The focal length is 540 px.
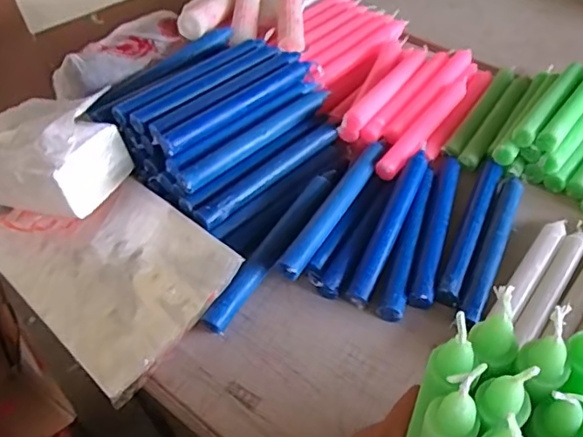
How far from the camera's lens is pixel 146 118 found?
0.58m

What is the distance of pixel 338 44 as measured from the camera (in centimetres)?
73.3

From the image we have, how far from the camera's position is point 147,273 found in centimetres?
51.6

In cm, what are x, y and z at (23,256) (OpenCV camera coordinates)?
(-25.7, 3.8, 55.0)

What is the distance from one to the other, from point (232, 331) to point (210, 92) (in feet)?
0.91

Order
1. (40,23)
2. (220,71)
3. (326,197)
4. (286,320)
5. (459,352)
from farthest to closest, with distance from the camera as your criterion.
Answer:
(40,23)
(220,71)
(326,197)
(286,320)
(459,352)

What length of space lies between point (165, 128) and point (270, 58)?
164mm

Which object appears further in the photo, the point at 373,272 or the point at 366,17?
the point at 366,17

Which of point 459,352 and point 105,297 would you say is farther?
point 105,297

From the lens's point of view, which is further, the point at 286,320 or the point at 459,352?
the point at 286,320

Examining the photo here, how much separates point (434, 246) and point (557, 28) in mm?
548

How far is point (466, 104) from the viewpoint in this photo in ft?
2.15

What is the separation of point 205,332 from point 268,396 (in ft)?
0.27

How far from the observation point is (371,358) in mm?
446

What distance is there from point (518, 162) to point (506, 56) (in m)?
0.28

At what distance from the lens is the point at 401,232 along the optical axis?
0.51m

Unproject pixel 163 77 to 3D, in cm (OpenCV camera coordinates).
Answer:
(-14.3, -16.0, 64.1)

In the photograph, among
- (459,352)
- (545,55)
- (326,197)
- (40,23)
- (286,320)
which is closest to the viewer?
(459,352)

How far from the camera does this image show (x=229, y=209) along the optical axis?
539 mm

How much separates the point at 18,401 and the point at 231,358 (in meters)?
0.50

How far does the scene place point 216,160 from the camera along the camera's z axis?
1.840ft

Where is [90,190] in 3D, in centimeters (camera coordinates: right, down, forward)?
(-19.7, -2.7, 56.0)

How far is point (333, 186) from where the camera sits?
1.795ft
